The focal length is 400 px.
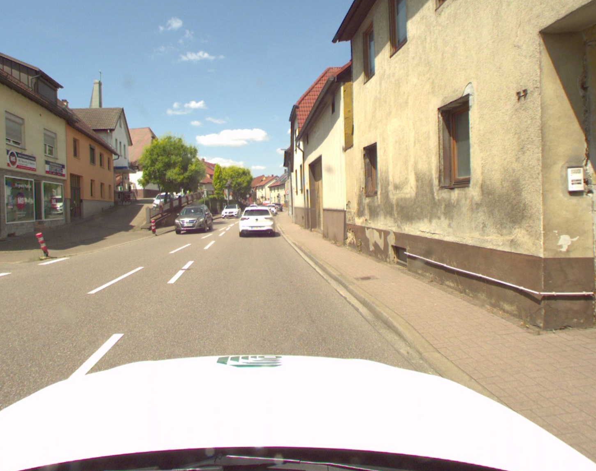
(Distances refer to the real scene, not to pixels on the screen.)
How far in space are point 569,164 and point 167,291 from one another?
602 cm

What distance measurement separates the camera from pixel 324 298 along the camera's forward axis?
668 cm

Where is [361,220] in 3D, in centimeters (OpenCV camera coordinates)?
(157, -40, 1070)

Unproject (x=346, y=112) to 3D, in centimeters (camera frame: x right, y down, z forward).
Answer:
(143, -377, 1240)

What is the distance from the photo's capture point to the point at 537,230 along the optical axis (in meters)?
4.56

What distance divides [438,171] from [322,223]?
12703mm

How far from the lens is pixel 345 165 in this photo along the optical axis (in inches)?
484

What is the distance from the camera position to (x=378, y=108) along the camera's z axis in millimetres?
9070

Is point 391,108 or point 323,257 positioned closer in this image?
point 391,108

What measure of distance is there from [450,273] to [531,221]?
6.19 feet

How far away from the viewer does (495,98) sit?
502 cm

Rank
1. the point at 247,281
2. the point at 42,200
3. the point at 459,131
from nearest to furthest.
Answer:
1. the point at 459,131
2. the point at 247,281
3. the point at 42,200

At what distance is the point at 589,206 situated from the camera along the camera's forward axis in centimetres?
461

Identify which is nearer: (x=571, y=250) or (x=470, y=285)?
(x=571, y=250)

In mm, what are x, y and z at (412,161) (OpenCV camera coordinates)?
(1987, -1318, 7420)

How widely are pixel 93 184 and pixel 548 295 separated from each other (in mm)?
31878

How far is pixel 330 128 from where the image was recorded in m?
14.1

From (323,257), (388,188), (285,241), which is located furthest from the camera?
(285,241)

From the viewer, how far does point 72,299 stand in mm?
6346

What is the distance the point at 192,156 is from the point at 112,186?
1001cm

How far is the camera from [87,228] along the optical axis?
2356 centimetres

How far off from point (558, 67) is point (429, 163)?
2512 millimetres

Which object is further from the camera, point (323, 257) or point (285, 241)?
point (285, 241)
